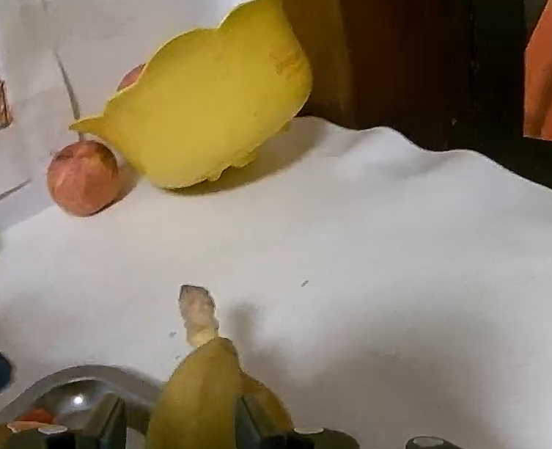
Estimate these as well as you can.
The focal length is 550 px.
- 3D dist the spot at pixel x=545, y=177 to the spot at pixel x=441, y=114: 17.0 cm.
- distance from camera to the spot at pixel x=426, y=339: 28.2 cm.
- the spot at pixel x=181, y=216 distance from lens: 43.0 cm.
